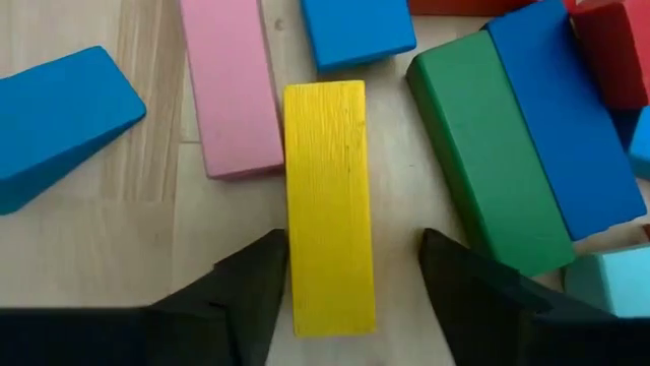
Query: If a tool must reach the pink block located at [232, 85] from the side not facing the green block located at [488, 173], is that right or left, from the camera's view?
a) right
b) left
Result: b) left
Query: Suppose the pink block located at [232, 85] slid a tiny bit right within the picture. Would its on-screen distance from the green block located at [488, 173] grow?
a) no
b) yes
Result: a) no
